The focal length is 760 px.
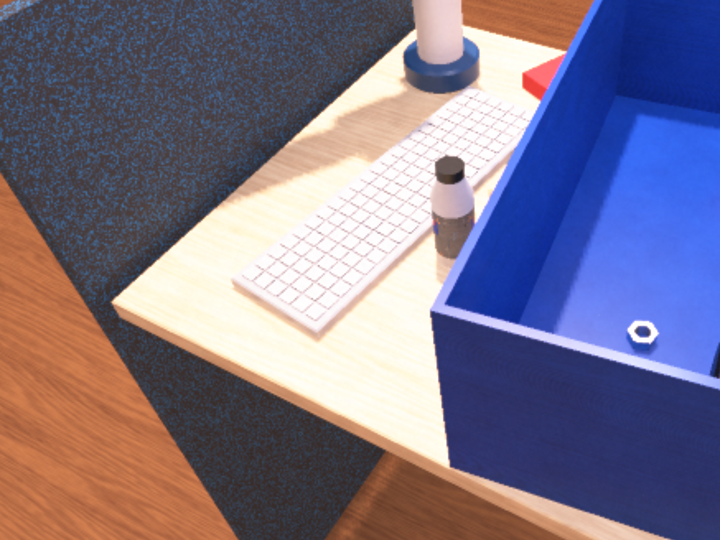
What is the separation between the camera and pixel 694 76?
92.2cm

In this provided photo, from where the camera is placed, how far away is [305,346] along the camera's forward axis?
31.03 inches

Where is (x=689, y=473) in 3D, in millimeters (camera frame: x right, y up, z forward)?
(233, -145, 511)

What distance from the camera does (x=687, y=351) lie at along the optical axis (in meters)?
0.705

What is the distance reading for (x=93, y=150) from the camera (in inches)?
31.74

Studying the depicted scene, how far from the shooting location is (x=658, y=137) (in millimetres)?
926

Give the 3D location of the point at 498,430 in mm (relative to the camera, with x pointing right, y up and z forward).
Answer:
(109, -126, 586)

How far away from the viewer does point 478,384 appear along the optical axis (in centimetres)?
55.1

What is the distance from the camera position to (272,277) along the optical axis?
2.748 feet

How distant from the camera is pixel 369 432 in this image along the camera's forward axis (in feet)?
2.350

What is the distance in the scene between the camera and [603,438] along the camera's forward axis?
0.528m

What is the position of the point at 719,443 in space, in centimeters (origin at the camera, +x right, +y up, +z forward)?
(23.6, -11.5, 47.2)
